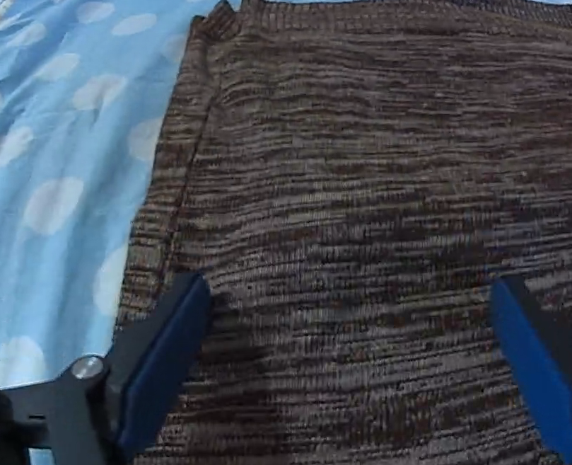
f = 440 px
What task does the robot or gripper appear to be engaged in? Possibly handling or folding a garment.
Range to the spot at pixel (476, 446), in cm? around 9.6 centimeters
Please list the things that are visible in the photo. A brown knit garment, a blue cloth with white dots, and blue-and-black gripper fingers.
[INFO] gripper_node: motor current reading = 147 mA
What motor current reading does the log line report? The log line reports a motor current reading of 147 mA.
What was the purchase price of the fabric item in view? The photo cannot tell.
